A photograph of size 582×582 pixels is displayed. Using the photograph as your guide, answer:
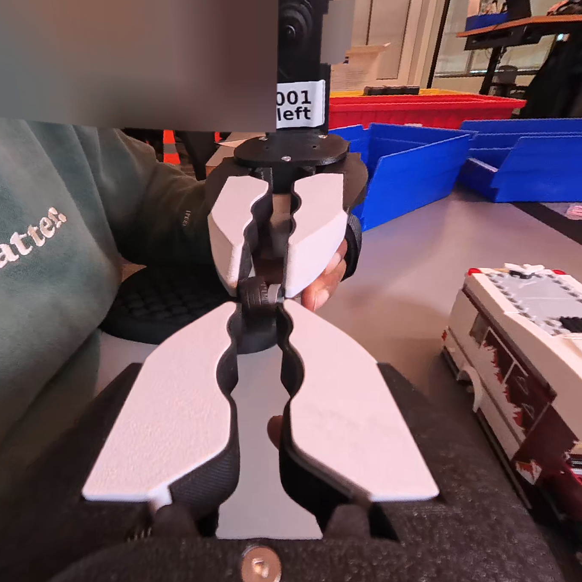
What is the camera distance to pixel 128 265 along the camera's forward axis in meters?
0.438

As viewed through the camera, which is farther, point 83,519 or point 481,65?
point 481,65

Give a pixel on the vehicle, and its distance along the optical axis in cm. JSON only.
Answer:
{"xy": [538, 361], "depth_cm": 18.5}

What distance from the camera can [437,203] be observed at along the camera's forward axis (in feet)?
2.127

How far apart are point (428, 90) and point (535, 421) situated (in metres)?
1.271

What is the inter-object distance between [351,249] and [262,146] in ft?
0.295

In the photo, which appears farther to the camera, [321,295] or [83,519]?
[321,295]

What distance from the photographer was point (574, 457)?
17.1 cm

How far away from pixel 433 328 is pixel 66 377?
306 mm

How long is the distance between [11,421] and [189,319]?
148 millimetres

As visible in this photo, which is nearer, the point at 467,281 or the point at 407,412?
the point at 407,412

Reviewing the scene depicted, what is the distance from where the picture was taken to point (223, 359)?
3.69 inches

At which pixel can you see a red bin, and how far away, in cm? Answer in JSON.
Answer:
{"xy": [418, 109], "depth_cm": 82.8}

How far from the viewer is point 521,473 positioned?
18.9 cm

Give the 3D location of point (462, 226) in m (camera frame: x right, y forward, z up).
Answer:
(0.250, 0.550, 0.089)

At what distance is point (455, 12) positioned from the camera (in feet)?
17.890

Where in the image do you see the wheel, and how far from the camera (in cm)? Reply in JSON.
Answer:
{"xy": [257, 295], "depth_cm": 13.5}

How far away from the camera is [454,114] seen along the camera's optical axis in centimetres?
83.9

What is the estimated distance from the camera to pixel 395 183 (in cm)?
52.0

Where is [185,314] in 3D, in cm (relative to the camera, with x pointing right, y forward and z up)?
(-9.7, 30.1, -2.3)
